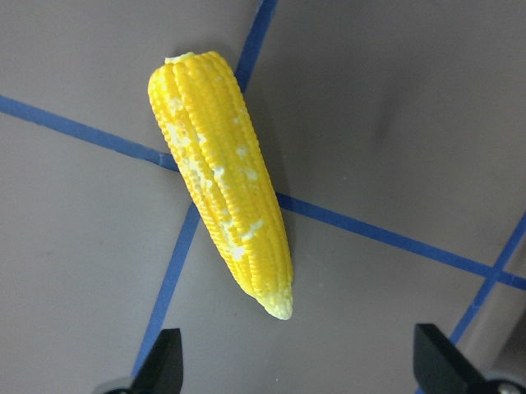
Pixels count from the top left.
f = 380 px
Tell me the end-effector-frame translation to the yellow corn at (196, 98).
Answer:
Left by 4.9 cm / up by 10.4 cm / forward by 4.9 cm
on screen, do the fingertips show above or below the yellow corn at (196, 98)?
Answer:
Below
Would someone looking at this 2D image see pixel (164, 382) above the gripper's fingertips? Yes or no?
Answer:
No
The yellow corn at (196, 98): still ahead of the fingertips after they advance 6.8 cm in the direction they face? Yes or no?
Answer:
No
